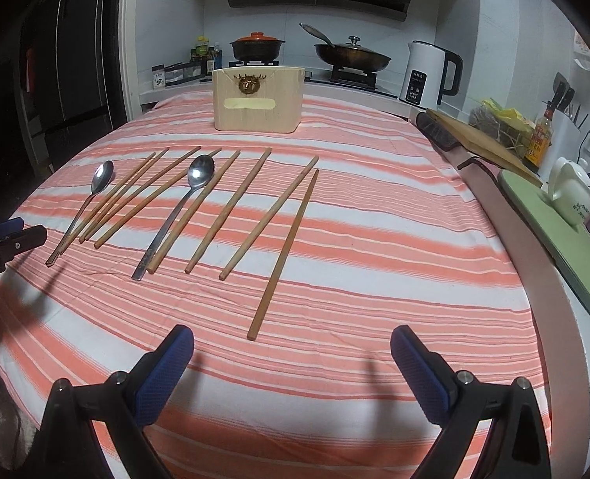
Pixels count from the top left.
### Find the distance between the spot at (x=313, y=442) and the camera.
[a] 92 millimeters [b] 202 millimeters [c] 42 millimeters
a

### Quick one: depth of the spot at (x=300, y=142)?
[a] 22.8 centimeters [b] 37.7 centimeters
b

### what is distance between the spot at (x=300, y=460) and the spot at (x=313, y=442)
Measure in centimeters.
1.2 centimeters

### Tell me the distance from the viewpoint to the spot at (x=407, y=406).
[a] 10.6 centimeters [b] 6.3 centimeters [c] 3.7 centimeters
a

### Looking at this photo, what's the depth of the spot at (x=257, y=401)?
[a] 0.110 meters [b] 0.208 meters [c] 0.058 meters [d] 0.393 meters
a

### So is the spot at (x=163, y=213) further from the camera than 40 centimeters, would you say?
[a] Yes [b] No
b

